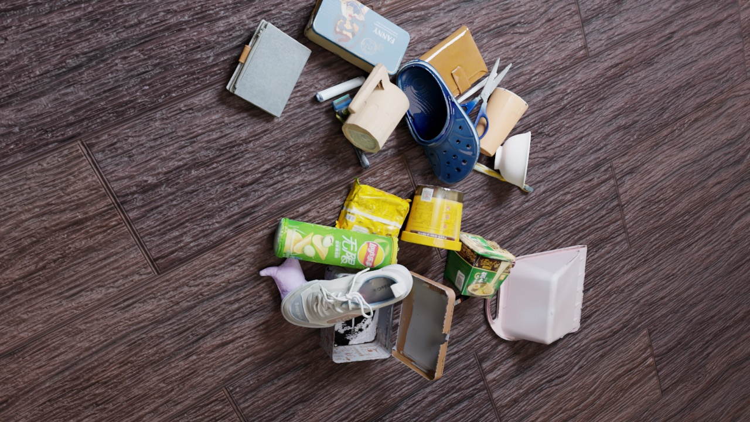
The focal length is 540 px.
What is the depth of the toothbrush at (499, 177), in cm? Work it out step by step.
Edges: (474, 165), (533, 190)
Actual size parallel to the image plane ≈ 13.6 cm
Size in pixels = √((533 - 474)² + (190 - 165)²) = 64 px
Distance = focal length × actual size / size in pixels = 540 × 13.6 / 64 = 114.8 cm
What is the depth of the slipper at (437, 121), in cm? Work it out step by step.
Edges: (404, 64), (469, 173)
Actual size parallel to the image plane ≈ 23.7 cm
Size in pixels = √((469 - 404)² + (173 - 64)²) = 127 px
Distance = focal length × actual size / size in pixels = 540 × 23.7 / 127 = 100.8 cm
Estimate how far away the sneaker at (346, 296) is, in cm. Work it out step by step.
Edges: (281, 311), (412, 285)
Actual size parallel to the image plane ≈ 22.9 cm
Size in pixels = √((412 - 281)² + (311 - 285)²) = 134 px
Distance = focal length × actual size / size in pixels = 540 × 22.9 / 134 = 92.3 cm
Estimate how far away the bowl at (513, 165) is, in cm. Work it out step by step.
Edges: (527, 131), (528, 192)
Actual size parallel to the image plane ≈ 12.5 cm
Size in pixels = √((528 - 527)² + (192 - 131)²) = 61 px
Distance = focal length × actual size / size in pixels = 540 × 12.5 / 61 = 110.7 cm
